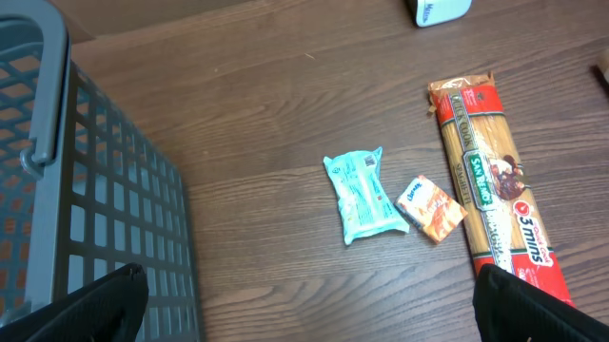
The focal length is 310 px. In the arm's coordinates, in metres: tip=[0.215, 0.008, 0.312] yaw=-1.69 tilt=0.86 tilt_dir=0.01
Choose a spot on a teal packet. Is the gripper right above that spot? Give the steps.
Teal packet: at (371, 217)
Where the gripper would land: (340, 294)
Error right in the picture ≈ 0.042 m
Error up in the picture ≈ 0.092 m
Picture right, in the arm's axes = (cos(yaw), sin(yaw)) = (cos(-1.69), sin(-1.69)) = (-0.119, -0.993)
Picture up, in the arm's axes = (-sin(yaw), cos(yaw)) = (0.993, -0.119)
Move = error right * picture right + error up * picture up = 0.042 * (-0.119, -0.993) + 0.092 * (0.993, -0.119) = (0.086, -0.053) m
New position = tip + move = (0.215, 0.008) + (0.086, -0.053) = (0.301, -0.045) m
Distance to move = sqrt(0.086^2 + (-0.053)^2) = 0.101 m
Lined up (within 0.02 m)? 0.101 >= 0.02, so no
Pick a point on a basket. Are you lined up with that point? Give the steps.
Basket: at (93, 200)
Where the gripper would land: (340, 294)
Error right in the picture ≈ -0.182 m
Error up in the picture ≈ 0.062 m
Picture right, in the arm's axes = (cos(yaw), sin(yaw)) = (cos(-1.69), sin(-1.69)) = (-0.119, -0.993)
Picture up, in the arm's axes = (-sin(yaw), cos(yaw)) = (0.993, -0.119)
Move = error right * picture right + error up * picture up = -0.182 * (-0.119, -0.993) + 0.062 * (0.993, -0.119) = (0.083, 0.173) m
New position = tip + move = (0.215, 0.008) + (0.083, 0.173) = (0.298, 0.181) m
Distance to move = sqrt(0.083^2 + 0.173^2) = 0.192 m
Lined up (within 0.02 m)? 0.192 >= 0.02, so no
